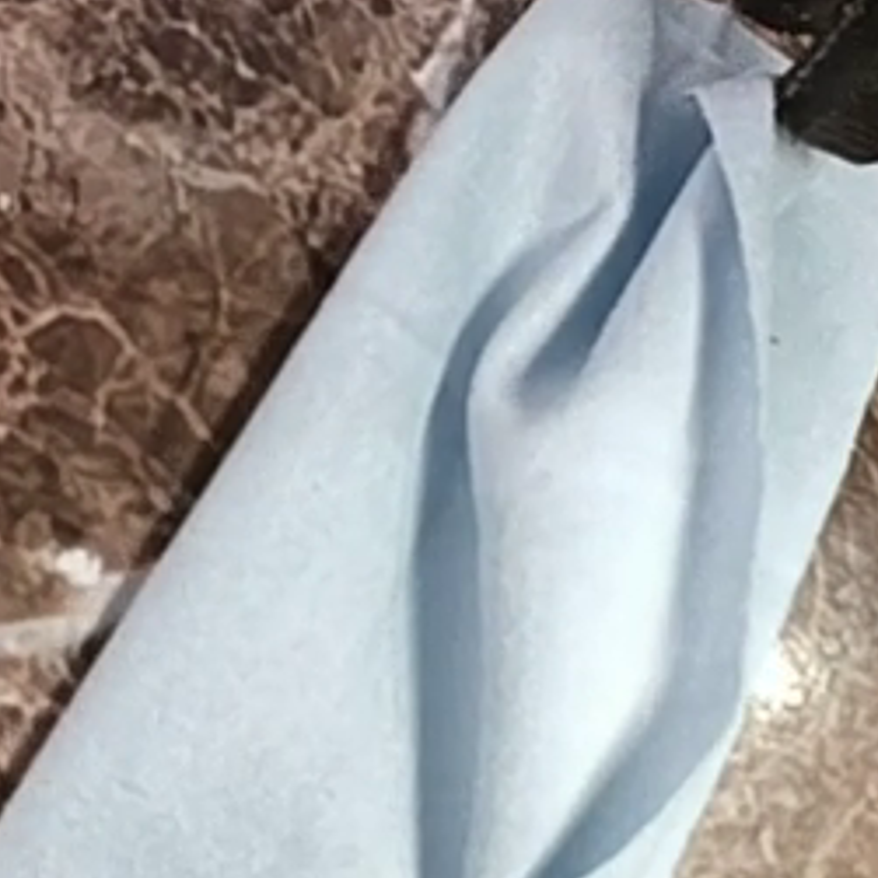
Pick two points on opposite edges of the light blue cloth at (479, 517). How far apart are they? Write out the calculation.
Real size: about 5.5 cm
Endpoints: (274, 390), (746, 683)
Apparent size = sqrt((746 - 274)^2 + (683 - 390)^2) = 556 px
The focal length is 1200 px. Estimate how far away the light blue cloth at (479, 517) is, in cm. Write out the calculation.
Distance from the camera = focal length * real size / apparent size = 1200 * 5.5 / 556 = 11.9 cm
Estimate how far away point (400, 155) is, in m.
0.133
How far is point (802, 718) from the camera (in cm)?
12.6
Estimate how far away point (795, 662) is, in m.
0.128
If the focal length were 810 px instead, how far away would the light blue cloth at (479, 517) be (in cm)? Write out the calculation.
Distance from the camera = focal length * real size / apparent size = 810 * 5.5 / 556 = 8.0 cm
